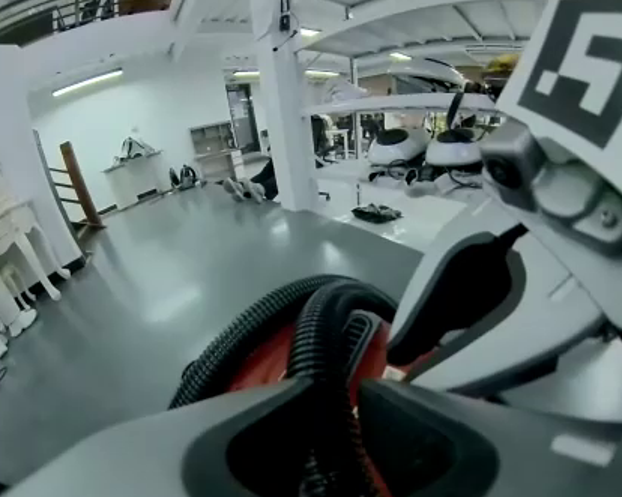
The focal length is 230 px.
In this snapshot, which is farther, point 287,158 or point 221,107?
point 221,107

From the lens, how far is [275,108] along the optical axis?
57.66 inches

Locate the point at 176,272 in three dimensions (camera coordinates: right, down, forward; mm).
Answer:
(-834, 137, 1312)

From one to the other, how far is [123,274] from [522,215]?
1.967 meters

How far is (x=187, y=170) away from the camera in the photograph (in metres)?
3.802

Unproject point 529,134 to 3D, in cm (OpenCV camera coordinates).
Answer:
(9.8, -5.6, 7.2)

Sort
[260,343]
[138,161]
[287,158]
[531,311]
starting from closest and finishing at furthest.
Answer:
1. [531,311]
2. [260,343]
3. [287,158]
4. [138,161]

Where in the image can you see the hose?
(335,485)

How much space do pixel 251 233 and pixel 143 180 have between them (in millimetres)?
3747

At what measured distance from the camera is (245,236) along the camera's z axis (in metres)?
1.598

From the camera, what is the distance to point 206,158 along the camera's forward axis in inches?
178.00

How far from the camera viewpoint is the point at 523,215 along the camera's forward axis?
81 millimetres

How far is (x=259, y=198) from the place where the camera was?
2249 millimetres

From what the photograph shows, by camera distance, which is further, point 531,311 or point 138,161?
point 138,161

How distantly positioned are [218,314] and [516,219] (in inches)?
40.95

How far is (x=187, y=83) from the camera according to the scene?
3769 millimetres

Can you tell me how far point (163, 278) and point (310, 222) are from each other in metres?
1.031

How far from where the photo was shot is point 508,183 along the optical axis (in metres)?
0.080
